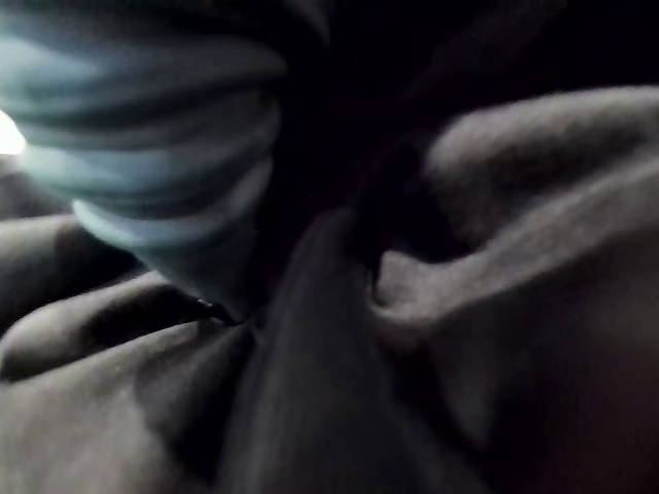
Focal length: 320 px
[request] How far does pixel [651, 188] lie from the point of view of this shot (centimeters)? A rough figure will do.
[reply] Approx. 6 cm
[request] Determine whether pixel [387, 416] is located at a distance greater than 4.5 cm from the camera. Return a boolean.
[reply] True
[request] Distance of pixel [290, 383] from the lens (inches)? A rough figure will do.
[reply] Approx. 3 in
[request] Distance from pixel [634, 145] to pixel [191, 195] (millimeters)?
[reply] Approx. 94 mm
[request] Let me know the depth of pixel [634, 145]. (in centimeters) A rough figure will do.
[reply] Approx. 7 cm
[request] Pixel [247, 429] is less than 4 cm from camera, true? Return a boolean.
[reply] False
